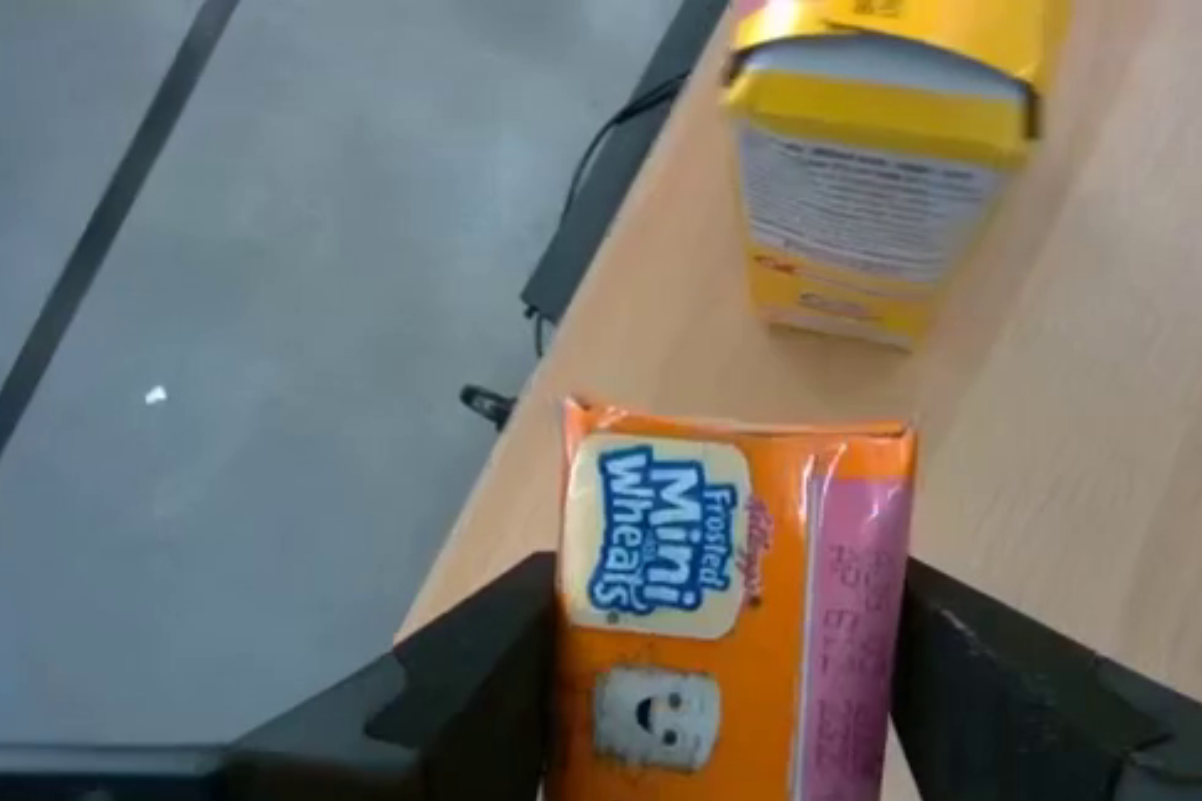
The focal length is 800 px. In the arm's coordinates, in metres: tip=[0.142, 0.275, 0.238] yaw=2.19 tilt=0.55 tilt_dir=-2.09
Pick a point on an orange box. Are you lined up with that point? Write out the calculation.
Orange box: pixel (735, 522)
Spot straight below the gripper: (729, 591)
Gap right in the image ~ 0.005 m
Gap up in the image ~ 0.009 m
Image right, in the arm's axes = (cos(yaw), sin(yaw)) = (cos(2.19), sin(2.19)) = (-0.580, 0.814)
Image up, in the arm's axes = (-sin(yaw), cos(yaw)) = (-0.814, -0.580)
Move = gap right * image right + gap up * image up = 0.005 * (-0.580, 0.814) + 0.009 * (-0.814, -0.580) = (-0.010, -0.001) m
Target = tip + move = (0.142, 0.275) + (-0.010, -0.001) = (0.132, 0.274) m
Distance to move = sqrt((-0.010)**2 + (-0.001)**2) = 0.010 m
Lined up (within 0.02 m)? 0.010 < 0.02, so yes
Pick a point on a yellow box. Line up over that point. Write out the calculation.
Yellow box: pixel (884, 95)
Spot straight below the gripper: (729, 591)
Gap right in the image ~ 0.022 m
Gap up in the image ~ 0.059 m
Image right, in the arm's axes = (cos(yaw), sin(yaw)) = (cos(2.19), sin(2.19)) = (-0.580, 0.814)
Image up, in the arm's axes = (-sin(yaw), cos(yaw)) = (-0.814, -0.580)
Move = gap right * image right + gap up * image up = 0.022 * (-0.580, 0.814) + 0.059 * (-0.814, -0.580) = (-0.061, -0.016) m
Target = tip + move = (0.142, 0.275) + (-0.061, -0.016) = (0.081, 0.259) m
Distance to move = sqrt((-0.061)**2 + (-0.016)**2) = 0.063 m
Already lined up (within 0.02 m)? 0.063 >= 0.02, so no
